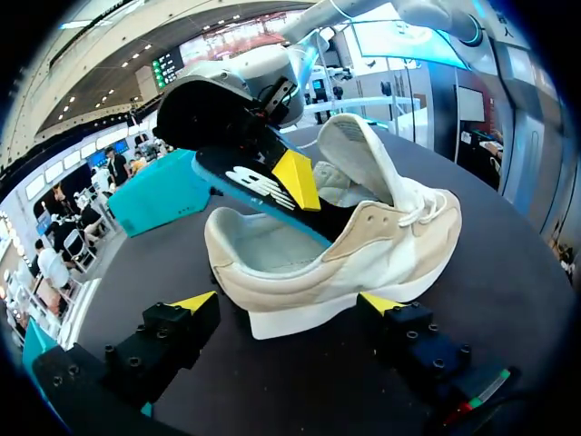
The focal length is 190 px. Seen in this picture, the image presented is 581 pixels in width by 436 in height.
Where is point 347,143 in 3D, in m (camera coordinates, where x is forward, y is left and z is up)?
(0.132, -0.045, 0.060)

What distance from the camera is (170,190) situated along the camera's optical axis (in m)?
0.385

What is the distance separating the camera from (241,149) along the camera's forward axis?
15.6 centimetres

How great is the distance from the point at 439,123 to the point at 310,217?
2.085 meters

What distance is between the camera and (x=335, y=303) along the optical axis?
148 mm

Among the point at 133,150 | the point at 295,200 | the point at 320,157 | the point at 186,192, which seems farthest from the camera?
the point at 133,150

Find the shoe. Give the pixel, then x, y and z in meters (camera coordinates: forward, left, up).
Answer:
[336,263], at (0.116, -0.030, -0.026)

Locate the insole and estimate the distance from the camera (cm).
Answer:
[244, 180], 10.9 cm

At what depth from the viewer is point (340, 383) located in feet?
0.376

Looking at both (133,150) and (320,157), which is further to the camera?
(133,150)

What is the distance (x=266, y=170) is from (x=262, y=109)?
6.1 cm

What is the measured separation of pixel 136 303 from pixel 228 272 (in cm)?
26.7

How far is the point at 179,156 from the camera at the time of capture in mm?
669

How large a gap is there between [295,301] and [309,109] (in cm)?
220.4

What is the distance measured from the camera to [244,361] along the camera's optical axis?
0.149 m

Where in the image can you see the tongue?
(369,159)

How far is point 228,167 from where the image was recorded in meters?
0.110

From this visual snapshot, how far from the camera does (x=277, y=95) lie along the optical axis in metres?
0.140

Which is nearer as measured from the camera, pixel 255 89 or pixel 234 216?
pixel 234 216

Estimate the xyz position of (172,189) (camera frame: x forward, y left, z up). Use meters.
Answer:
(0.385, 0.272, 0.077)
